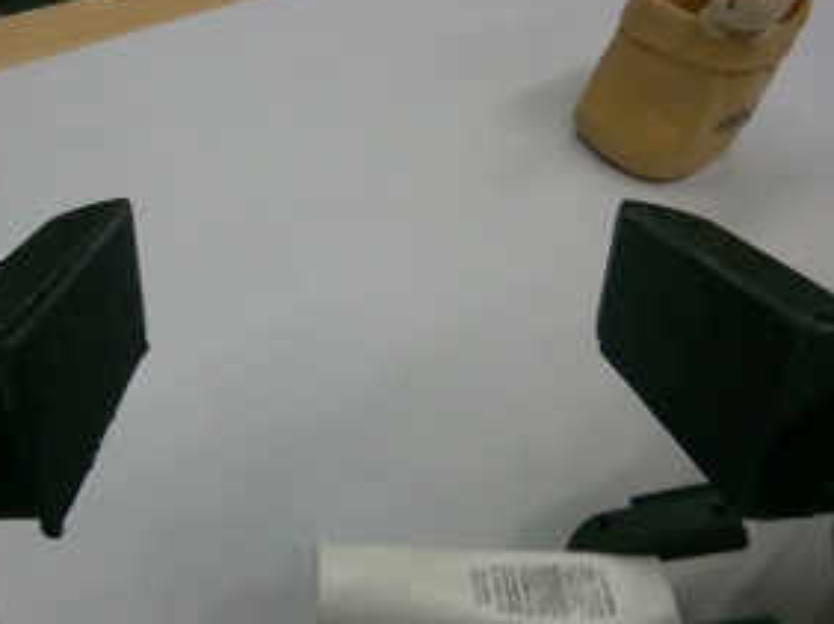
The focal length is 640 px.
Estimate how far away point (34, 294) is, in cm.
7.5
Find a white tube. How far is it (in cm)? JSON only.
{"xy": [385, 587], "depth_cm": 14.9}
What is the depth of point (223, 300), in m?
0.255
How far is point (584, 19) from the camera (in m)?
0.420
